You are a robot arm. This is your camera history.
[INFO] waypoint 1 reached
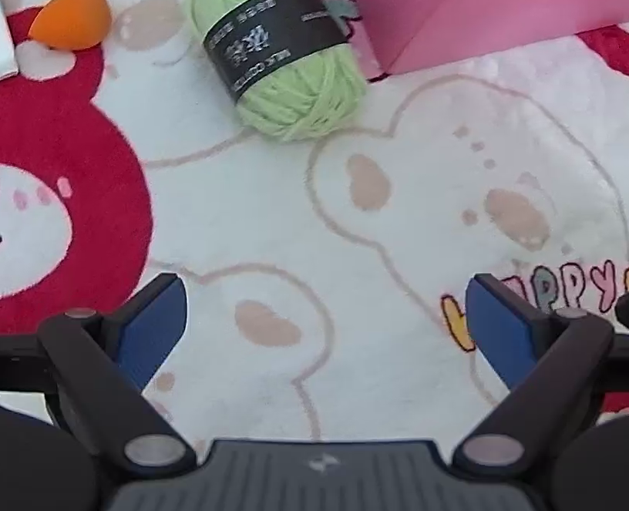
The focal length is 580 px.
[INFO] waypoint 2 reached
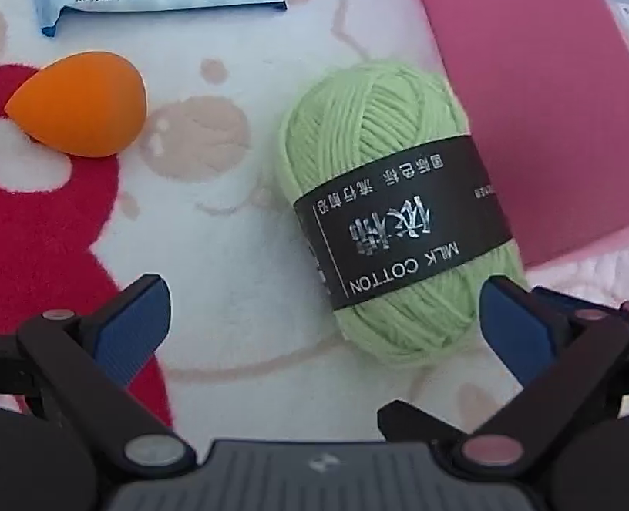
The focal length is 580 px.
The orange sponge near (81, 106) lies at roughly 0.187 m from the camera.
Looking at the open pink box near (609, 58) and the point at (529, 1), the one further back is the point at (529, 1).
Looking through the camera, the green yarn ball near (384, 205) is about 0.185 m away.
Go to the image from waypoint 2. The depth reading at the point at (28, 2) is 0.208 m.
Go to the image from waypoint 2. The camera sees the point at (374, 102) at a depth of 0.190 m.
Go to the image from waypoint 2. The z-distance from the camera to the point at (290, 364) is 0.219 m.
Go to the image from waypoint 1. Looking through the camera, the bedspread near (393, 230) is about 0.349 m away.
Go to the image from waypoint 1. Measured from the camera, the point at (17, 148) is 0.308 m away.
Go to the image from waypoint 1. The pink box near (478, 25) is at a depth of 0.314 m.
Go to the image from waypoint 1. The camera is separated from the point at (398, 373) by 0.335 m.
